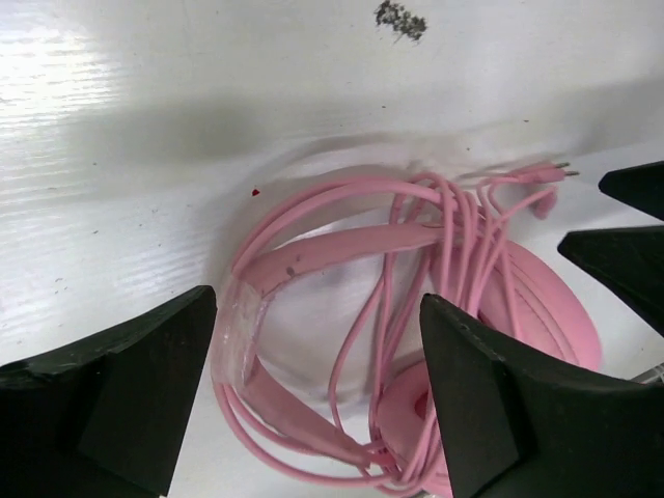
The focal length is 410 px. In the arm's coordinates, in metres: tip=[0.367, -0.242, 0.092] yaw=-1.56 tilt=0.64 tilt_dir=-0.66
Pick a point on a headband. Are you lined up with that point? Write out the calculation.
Headband: pixel (342, 249)
Spot straight below the gripper: (289, 267)
Gap right in the image ≈ 0.023 m
Gap up in the image ≈ 0.006 m
Image right, in the arm's axes = (cos(yaw), sin(yaw)) = (cos(-1.56), sin(-1.56)) = (0.011, -1.000)
Image up, in the arm's axes = (-sin(yaw), cos(yaw)) = (1.000, 0.011)
Move = gap right × image right + gap up × image up = 0.023 × (0.011, -1.000) + 0.006 × (1.000, 0.011) = (0.006, -0.023) m
Target = tip + move = (0.367, -0.242) + (0.006, -0.023) = (0.373, -0.265) m
Length of the move = √(0.006² + (-0.023)²) = 0.024 m
Lined up (within 0.02 m)? 0.024 ≥ 0.02, so no
